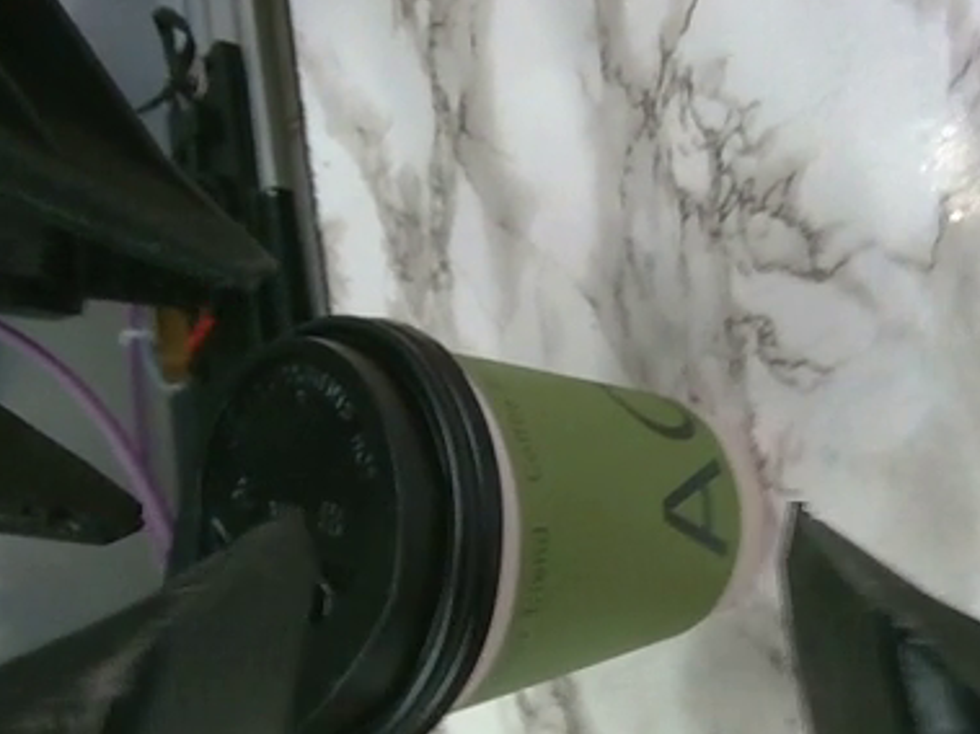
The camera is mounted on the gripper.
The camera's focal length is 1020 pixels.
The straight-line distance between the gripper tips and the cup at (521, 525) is 1.5 in.
